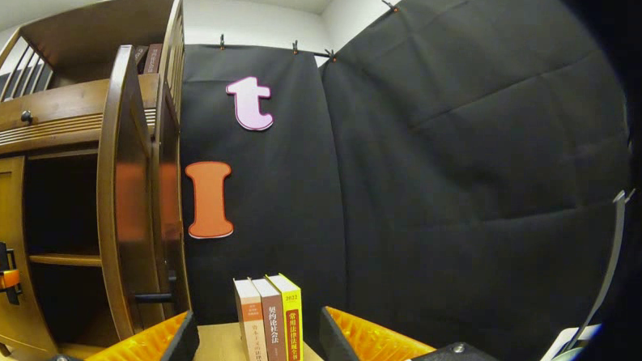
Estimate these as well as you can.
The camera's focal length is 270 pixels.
- the spot at pixel 274,10 depth beyond the spot at pixel 418,244: 125 centimeters
- measured depth of the spot at pixel 299,279: 103 centimeters
- measured depth of the spot at pixel 214,329: 78 centimeters
- viewer distance to the spot at pixel 227,247: 94 centimeters
